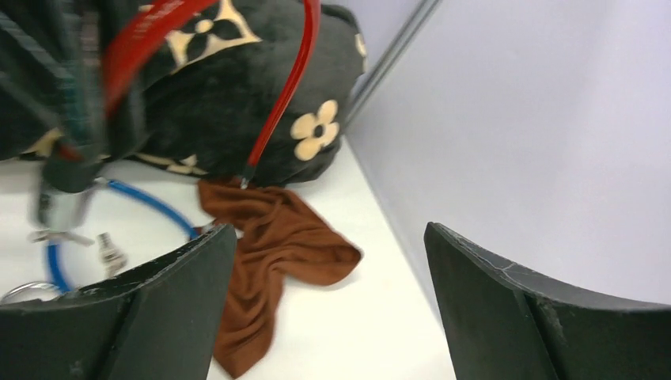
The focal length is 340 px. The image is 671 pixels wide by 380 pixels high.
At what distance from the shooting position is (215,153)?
53.7 centimetres

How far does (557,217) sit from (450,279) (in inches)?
20.54

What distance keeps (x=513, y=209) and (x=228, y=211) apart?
1.580 feet

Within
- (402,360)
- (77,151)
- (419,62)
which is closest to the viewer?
(77,151)

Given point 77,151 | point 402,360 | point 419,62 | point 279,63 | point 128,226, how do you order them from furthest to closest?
point 419,62, point 402,360, point 279,63, point 128,226, point 77,151

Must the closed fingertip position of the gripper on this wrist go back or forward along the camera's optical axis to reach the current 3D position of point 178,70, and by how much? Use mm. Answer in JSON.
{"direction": "forward", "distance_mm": 289}

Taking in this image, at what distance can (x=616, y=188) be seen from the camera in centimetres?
48.0

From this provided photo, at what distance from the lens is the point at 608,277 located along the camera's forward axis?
0.48m

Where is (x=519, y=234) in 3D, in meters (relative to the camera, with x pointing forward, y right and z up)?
(0.580, 0.317, -0.074)

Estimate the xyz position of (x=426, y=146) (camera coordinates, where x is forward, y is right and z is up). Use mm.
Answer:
(742, 202, 98)

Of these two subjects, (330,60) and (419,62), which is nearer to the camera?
(330,60)

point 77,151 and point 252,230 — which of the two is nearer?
point 77,151

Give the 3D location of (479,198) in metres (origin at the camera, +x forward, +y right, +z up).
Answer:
(0.641, 0.274, -0.013)

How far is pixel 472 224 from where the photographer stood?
648mm

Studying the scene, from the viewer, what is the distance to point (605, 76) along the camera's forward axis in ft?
1.63

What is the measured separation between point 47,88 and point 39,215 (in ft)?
0.24

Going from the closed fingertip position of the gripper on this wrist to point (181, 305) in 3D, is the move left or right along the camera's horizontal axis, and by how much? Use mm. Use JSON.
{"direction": "left", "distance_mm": 41}

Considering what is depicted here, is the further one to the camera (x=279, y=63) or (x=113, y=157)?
(x=279, y=63)

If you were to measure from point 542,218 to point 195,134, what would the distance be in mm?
561

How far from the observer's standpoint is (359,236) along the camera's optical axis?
2.273 feet

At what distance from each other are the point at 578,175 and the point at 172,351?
0.60 meters

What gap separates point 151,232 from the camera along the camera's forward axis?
0.47m

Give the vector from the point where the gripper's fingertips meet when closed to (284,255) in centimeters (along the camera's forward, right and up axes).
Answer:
(38.3, -7.5, -8.3)

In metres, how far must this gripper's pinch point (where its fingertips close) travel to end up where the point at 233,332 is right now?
0.35

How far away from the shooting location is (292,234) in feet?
1.87

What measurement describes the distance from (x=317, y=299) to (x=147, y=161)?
0.34m

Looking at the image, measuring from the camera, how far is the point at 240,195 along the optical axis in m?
0.57
